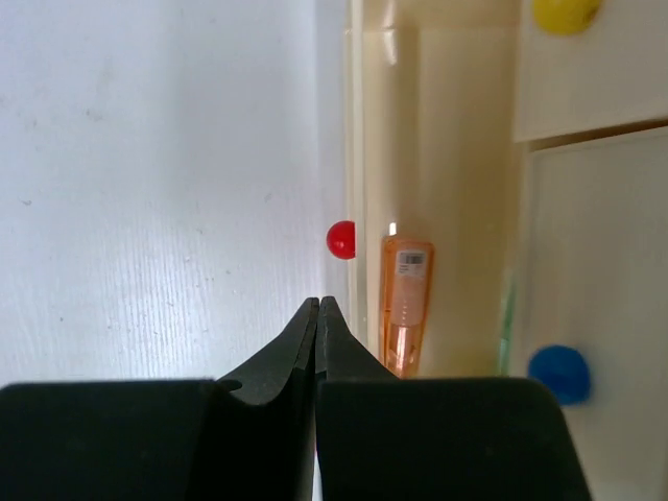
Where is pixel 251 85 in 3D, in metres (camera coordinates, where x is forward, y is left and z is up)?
(0.226, 0.047, 0.093)

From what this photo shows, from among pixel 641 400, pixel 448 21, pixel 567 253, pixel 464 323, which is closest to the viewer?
pixel 641 400

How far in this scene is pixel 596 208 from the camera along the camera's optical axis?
0.375 feet

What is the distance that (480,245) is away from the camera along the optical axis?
0.792 feet

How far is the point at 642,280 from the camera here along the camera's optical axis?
9.8 centimetres

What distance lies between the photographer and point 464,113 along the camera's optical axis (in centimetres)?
23.0

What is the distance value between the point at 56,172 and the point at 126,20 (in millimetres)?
93

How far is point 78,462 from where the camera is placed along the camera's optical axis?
3.0 centimetres

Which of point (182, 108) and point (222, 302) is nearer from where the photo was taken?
point (182, 108)

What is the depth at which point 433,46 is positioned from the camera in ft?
0.734

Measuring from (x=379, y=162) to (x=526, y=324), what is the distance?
0.120 meters

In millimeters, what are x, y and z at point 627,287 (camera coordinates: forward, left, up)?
(103, -74, -9)

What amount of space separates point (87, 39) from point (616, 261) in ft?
0.869

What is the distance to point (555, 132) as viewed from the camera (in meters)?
0.127

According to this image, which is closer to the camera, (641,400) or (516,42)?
(641,400)

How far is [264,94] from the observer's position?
227 millimetres

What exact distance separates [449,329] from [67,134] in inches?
9.77
